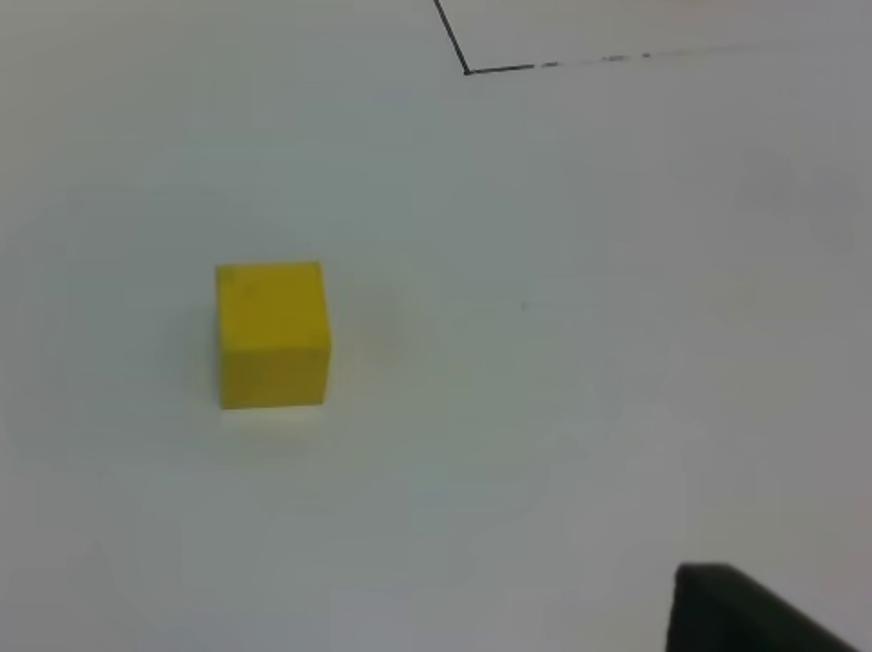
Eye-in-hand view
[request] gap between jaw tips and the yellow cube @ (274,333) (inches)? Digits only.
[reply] 10.3
